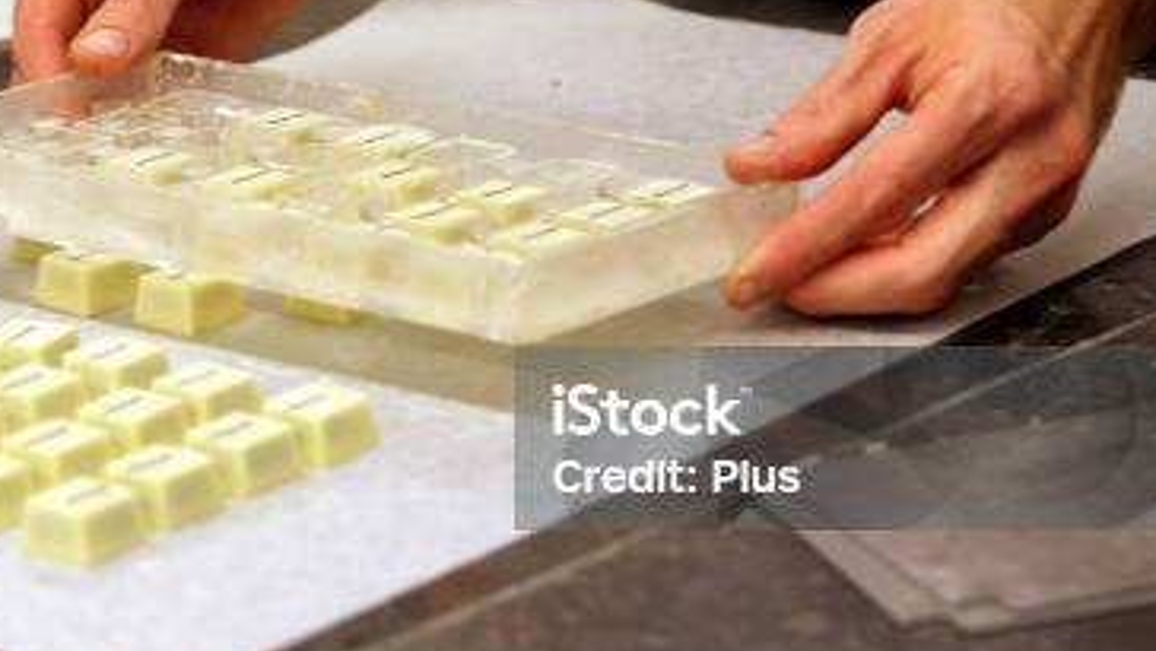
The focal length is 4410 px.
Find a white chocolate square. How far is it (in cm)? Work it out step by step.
Position in the image: (80, 525)
Edges: (23, 531), (141, 516)
Apparent size = √((141 - 23)² + (531 - 516)²) = 119 px
True size ≈ 2.9 cm
Distance from the camera = focal length · true size / apparent size = 4410 · 2.9 / 119 = 107.5 cm
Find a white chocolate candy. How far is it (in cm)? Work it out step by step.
Position in the image: (249, 452)
Edges: (185, 436), (300, 468)
Apparent size = √((300 - 185)² + (468 - 436)²) = 119 px
True size ≈ 2.9 cm
Distance from the camera = focal length · true size / apparent size = 4410 · 2.9 / 119 = 107.5 cm
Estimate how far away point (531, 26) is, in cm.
154.9
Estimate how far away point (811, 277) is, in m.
1.184
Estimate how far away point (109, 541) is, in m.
1.063
